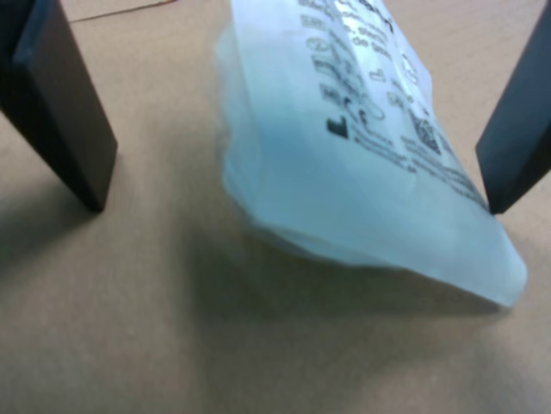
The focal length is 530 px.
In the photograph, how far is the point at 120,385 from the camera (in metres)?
0.089

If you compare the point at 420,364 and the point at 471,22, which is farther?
the point at 471,22

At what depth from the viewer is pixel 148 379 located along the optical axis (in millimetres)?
90

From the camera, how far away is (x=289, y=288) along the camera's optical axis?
10.8 cm

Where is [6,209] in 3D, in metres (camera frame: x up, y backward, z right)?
(-0.001, -0.108, -0.054)

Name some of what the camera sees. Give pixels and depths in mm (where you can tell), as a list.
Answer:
- cotton packet [362,163]
- brown cardboard [172,346]: 95 mm

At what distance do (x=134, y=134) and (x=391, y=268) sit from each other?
0.068 m

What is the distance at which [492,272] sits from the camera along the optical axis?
0.110m

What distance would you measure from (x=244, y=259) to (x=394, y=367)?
0.119 feet

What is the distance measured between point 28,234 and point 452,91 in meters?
0.130

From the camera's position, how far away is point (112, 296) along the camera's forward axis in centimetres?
9.9

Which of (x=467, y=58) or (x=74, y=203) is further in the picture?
(x=467, y=58)

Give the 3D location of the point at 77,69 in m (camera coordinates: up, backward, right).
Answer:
(0.025, -0.097, -0.036)

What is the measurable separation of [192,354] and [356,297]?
0.036 metres

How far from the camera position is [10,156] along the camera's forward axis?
0.117 meters

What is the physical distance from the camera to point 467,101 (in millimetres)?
168

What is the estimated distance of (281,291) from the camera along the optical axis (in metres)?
0.107

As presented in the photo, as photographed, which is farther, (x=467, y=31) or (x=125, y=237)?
(x=467, y=31)
